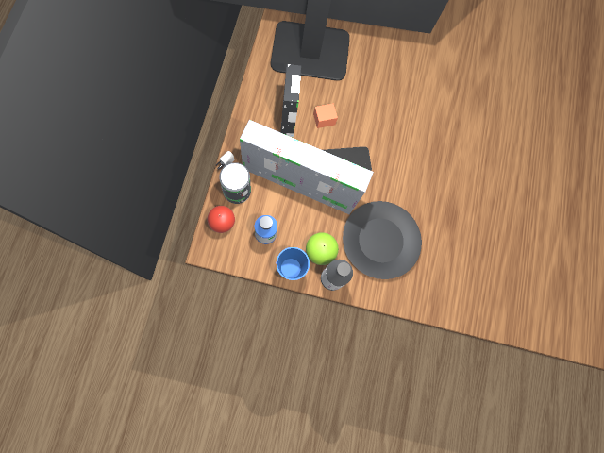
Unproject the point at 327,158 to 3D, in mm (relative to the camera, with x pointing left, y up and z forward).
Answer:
(-57, 156, 992)

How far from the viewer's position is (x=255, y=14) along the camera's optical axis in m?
2.358

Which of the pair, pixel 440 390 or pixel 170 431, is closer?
pixel 170 431

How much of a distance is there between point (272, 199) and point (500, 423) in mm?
1563

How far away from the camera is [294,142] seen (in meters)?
0.994

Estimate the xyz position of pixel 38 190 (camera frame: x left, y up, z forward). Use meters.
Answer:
(0.577, 0.079, 0.934)

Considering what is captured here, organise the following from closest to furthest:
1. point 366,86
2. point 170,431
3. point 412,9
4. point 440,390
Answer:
point 412,9
point 366,86
point 170,431
point 440,390

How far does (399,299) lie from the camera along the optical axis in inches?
43.96

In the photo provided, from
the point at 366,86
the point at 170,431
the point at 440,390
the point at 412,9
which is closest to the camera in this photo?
the point at 412,9

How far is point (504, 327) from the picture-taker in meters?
1.123

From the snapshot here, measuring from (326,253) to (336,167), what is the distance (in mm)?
211

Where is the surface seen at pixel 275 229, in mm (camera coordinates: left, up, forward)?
(65, -8, 1042)

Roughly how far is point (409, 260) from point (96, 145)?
0.879m

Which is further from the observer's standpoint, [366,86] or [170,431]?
[170,431]

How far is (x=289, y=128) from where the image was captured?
1.154 metres

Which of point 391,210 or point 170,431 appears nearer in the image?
point 391,210

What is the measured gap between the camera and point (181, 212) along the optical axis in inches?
80.83

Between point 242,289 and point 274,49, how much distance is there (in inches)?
43.53

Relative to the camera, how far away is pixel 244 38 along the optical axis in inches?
91.21

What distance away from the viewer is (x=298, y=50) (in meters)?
1.259

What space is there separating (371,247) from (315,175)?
26.7 cm

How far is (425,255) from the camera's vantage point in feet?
3.778

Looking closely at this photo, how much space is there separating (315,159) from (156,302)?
4.188ft
